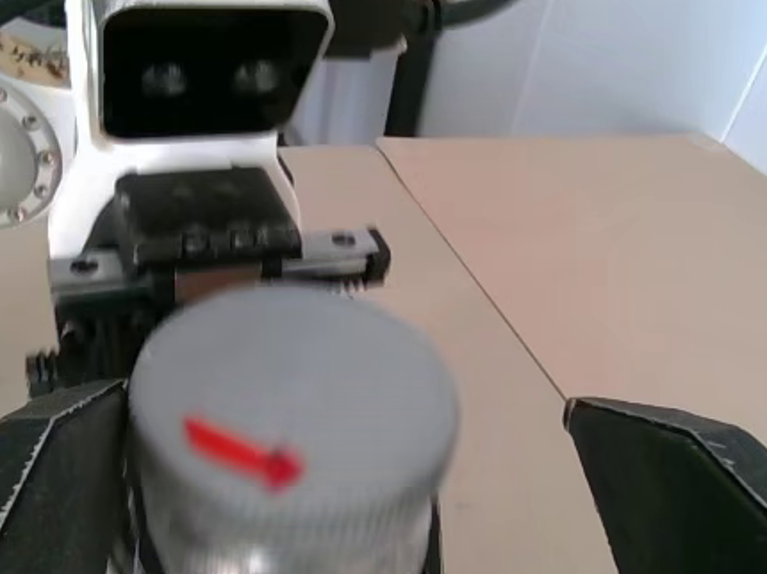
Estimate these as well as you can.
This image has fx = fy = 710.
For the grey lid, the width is 4.4 cm.
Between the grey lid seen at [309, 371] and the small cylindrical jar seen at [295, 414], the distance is 0.9 cm.
